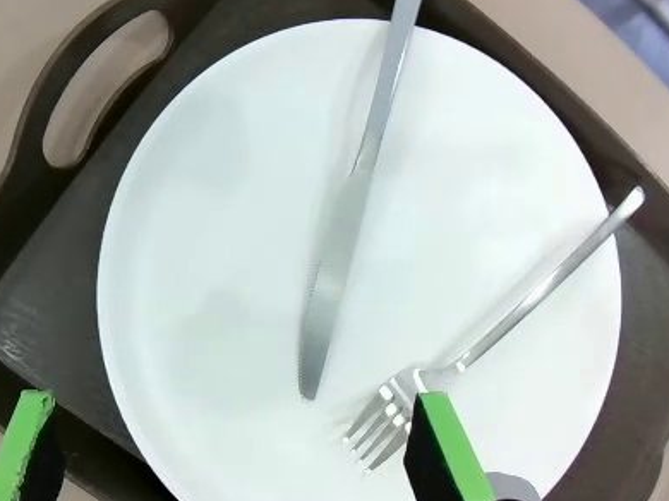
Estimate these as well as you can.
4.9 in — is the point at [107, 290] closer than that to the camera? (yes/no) no
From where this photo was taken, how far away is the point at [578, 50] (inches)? 13.7 in
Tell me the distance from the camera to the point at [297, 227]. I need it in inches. 10.8 in
